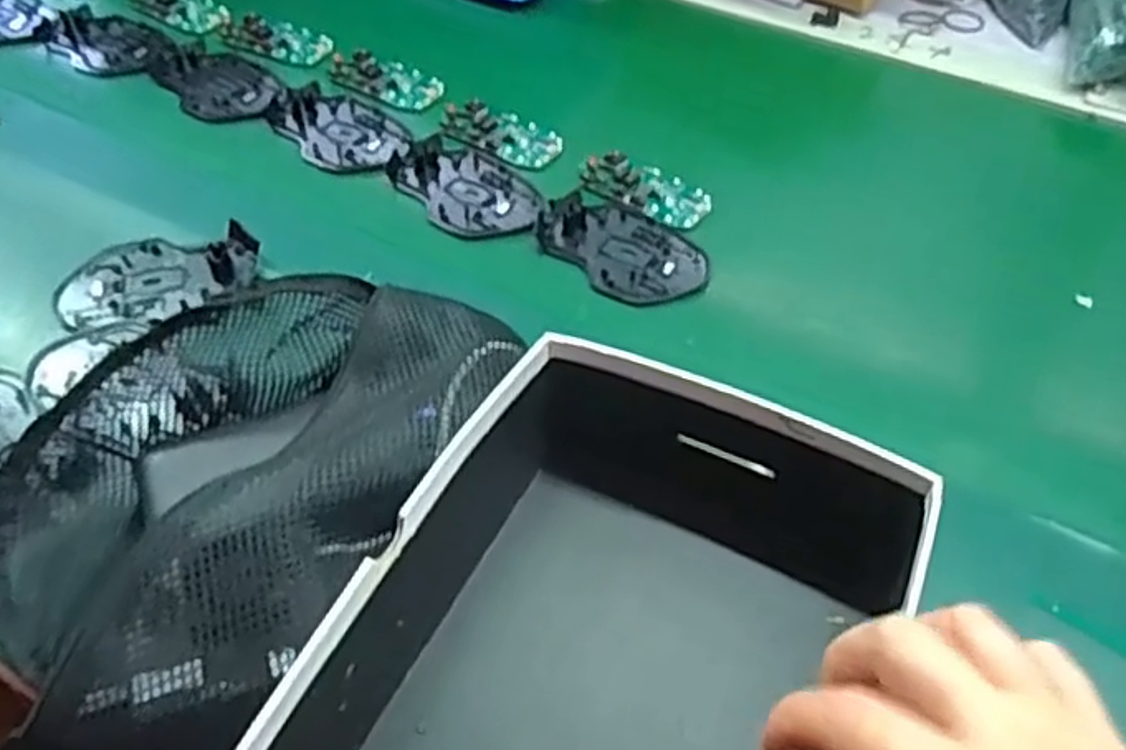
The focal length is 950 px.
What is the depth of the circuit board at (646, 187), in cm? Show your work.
Edge pixels: (583, 163), (708, 216)
Real size ≈ 9.5 cm
Size in the image = √((708 - 583)² + (216 - 163)²) = 136 px
Depth = focal length · real size / size in the image = 950 · 9.5 / 136 = 66.4 cm
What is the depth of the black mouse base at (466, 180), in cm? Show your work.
Edge pixels: (408, 147), (529, 233)
Real size ≈ 10.4 cm
Size in the image = √((529 - 408)² + (233 - 147)²) = 148 px
Depth = focal length · real size / size in the image = 950 · 10.4 / 148 = 66.8 cm
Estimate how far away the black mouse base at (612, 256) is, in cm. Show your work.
Edge pixels: (543, 212), (702, 292)
Real size ≈ 11.8 cm
Size in the image = √((702 - 543)² + (292 - 212)²) = 178 px
Depth = focal length · real size / size in the image = 950 · 11.8 / 178 = 63.0 cm
